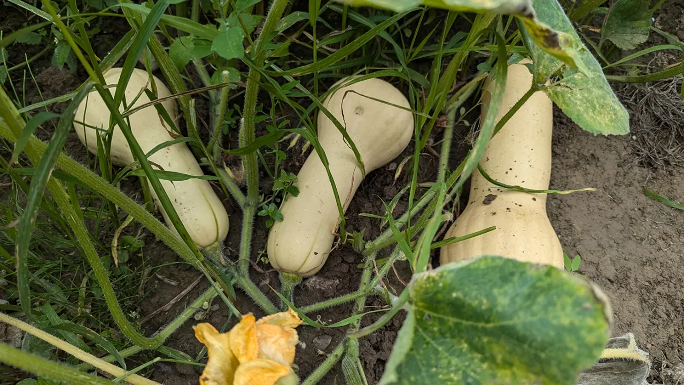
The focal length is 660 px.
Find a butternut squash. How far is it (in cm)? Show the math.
Location: (518, 170)
Opposite edges: (499, 254), (528, 61)
Apparent span = √((528 − 499)² + (254 − 61)²) = 195 px
Physical span ≈ 22.1 cm
Depth = focal length × physical span ÷ apparent span = 660 × 22.1 ÷ 195 = 74.8 cm
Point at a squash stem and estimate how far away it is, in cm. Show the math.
Location: (165, 330)
Opposite edges: (80, 370), (217, 294)
Apparent span = √((217 − 80)² + (370 − 294)²) = 157 px
Physical span ≈ 15.9 cm
Depth = focal length × physical span ÷ apparent span = 660 × 15.9 ÷ 157 = 66.8 cm
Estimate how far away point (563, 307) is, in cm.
40.3
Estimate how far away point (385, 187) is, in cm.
80.3
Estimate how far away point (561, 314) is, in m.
0.40
